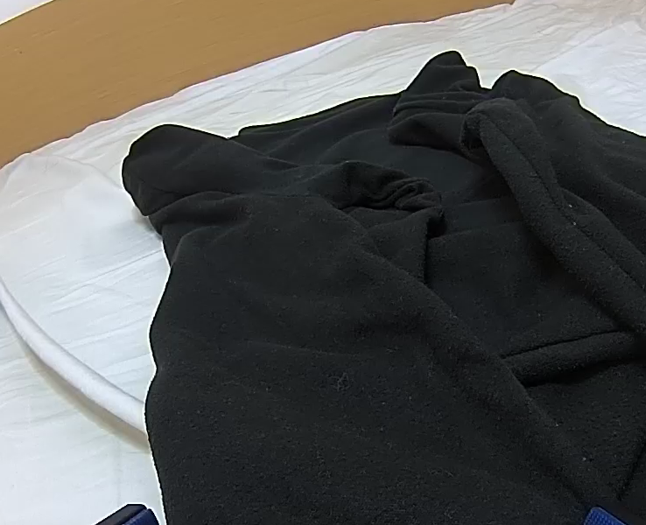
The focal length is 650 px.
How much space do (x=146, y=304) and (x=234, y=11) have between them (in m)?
0.74

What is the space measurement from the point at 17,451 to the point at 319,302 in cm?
13.8

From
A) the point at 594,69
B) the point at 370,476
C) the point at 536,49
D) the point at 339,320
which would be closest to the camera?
the point at 370,476

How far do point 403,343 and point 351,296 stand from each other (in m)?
0.04

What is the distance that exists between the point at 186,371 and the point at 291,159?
0.816ft

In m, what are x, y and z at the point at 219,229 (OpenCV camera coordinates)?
(-0.051, -0.017, 0.321)

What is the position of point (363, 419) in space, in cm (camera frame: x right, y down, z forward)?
(1.1, 4.2, 17.4)

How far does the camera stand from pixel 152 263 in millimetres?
376

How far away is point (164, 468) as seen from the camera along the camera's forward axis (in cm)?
18.1

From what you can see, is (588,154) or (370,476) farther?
(588,154)

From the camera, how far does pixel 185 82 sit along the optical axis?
3.189ft

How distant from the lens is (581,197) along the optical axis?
23.6 centimetres

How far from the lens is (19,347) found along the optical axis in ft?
1.07

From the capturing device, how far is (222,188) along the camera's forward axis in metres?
0.36

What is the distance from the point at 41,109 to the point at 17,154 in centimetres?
8.1

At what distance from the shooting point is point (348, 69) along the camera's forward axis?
2.481 ft

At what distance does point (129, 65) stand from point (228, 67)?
153 millimetres

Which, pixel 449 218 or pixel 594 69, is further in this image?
pixel 594 69

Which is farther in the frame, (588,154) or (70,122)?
(70,122)

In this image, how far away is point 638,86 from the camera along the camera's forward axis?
44.6 cm

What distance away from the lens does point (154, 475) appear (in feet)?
0.67

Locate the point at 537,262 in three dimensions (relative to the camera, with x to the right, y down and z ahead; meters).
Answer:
(0.073, -0.001, 0.217)

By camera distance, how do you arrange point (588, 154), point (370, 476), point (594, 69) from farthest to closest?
point (594, 69), point (588, 154), point (370, 476)
